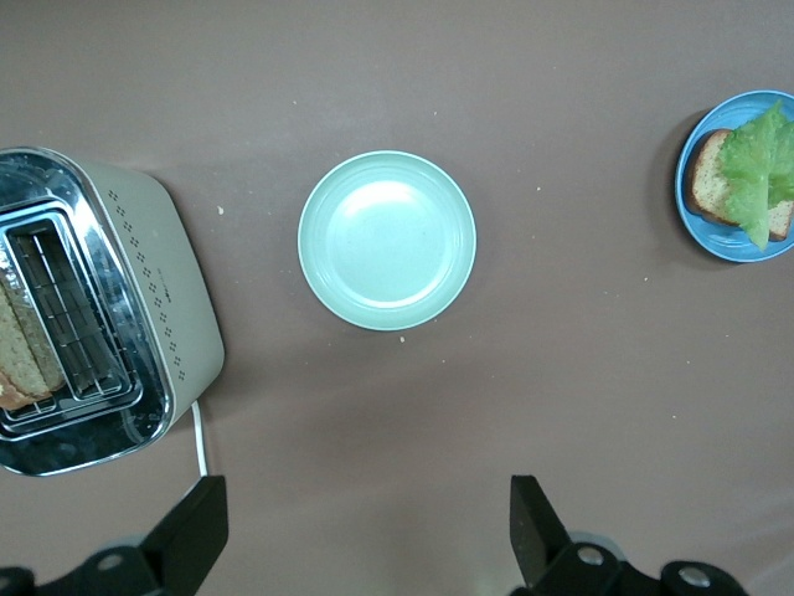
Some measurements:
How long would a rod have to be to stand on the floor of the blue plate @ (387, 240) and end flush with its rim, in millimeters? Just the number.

15

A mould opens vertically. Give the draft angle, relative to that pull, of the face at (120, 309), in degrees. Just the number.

74

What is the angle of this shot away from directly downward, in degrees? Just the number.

10

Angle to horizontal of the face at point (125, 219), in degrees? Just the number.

89

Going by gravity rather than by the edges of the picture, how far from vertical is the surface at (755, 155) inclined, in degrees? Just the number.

55

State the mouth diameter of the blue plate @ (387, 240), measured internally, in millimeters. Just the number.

183

